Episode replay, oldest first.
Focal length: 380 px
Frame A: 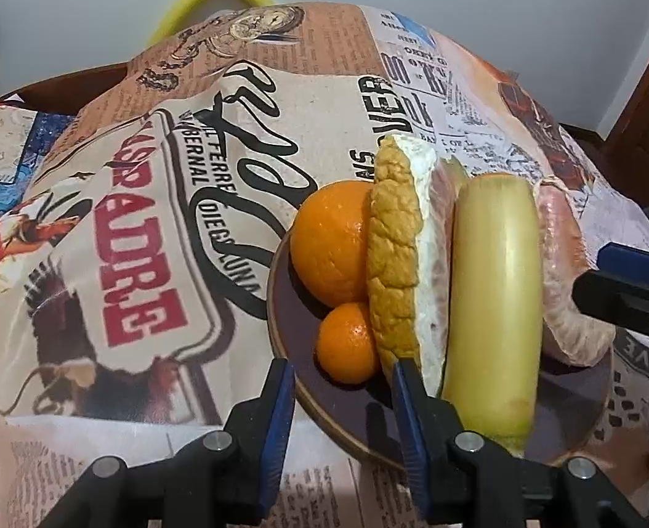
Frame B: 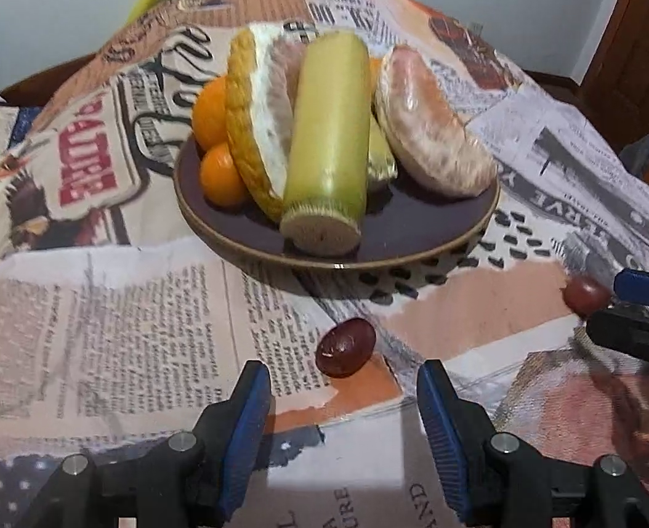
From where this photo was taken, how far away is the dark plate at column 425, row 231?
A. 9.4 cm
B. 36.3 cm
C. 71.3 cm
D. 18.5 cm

D

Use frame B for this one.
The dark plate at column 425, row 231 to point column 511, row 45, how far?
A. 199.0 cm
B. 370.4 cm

A

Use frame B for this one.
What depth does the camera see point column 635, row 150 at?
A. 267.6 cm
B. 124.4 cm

B

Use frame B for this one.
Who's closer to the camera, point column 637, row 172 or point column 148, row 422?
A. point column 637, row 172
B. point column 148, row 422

B

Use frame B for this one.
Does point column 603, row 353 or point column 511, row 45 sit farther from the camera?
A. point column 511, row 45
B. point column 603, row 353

A

